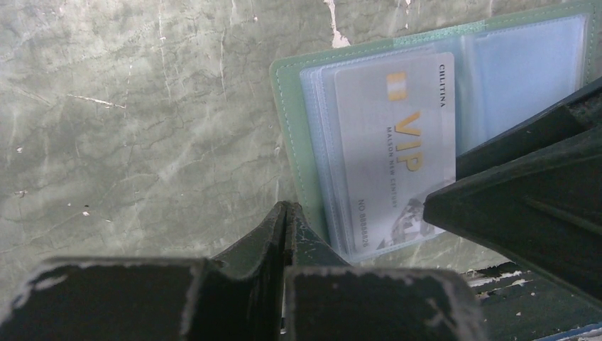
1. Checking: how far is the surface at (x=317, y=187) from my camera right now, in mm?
147 millimetres
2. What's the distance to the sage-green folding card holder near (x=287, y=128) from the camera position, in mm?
141 millimetres
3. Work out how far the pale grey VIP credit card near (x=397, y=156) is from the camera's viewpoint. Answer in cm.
14 centimetres
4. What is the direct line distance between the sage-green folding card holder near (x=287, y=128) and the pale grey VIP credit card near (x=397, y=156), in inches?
2 inches
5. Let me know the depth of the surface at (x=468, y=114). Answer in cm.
14 centimetres
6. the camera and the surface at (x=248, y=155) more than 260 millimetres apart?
nope
